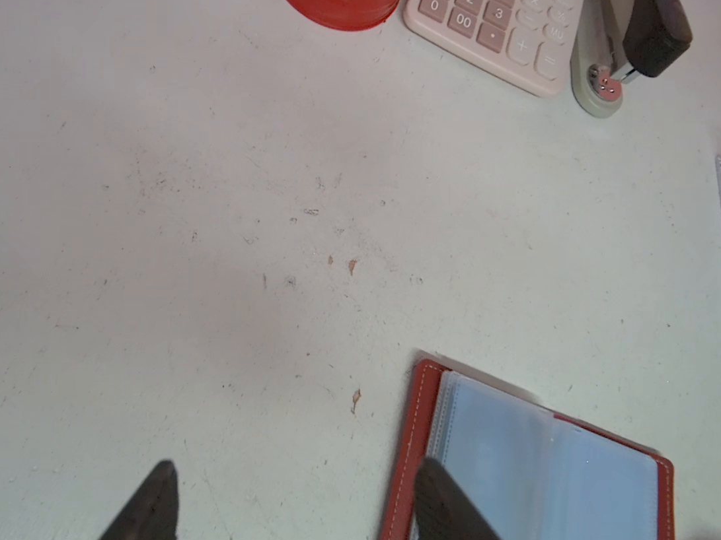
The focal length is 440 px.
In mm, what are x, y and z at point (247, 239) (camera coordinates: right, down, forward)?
(-59, -15, 223)

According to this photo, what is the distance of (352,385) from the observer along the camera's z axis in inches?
8.96

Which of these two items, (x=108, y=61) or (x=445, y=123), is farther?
(x=445, y=123)

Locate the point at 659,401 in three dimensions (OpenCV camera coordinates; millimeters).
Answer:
(171, 71, 296)

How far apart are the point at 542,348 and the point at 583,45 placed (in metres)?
0.210

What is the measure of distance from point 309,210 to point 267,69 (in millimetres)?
85

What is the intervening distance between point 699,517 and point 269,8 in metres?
0.368

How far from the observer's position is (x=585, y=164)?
1.054 ft

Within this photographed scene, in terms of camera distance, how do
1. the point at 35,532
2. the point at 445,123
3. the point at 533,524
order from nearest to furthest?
the point at 35,532 → the point at 533,524 → the point at 445,123

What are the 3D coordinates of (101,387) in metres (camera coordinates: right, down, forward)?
(-0.115, 0.049, 0.185)

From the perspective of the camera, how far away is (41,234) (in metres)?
0.187

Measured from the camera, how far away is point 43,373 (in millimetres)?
177

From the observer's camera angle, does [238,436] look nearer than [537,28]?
Yes

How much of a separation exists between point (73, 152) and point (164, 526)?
18.6 centimetres

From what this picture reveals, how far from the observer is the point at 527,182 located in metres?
0.299

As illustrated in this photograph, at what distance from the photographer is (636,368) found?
0.968 feet

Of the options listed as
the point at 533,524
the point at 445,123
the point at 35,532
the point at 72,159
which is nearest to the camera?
the point at 35,532

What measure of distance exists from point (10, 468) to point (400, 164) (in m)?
0.235

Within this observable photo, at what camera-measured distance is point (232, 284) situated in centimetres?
21.6

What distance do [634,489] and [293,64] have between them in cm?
28.6

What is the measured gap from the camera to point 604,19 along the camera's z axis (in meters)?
0.334

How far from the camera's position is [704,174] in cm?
36.2

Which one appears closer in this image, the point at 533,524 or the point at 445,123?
the point at 533,524
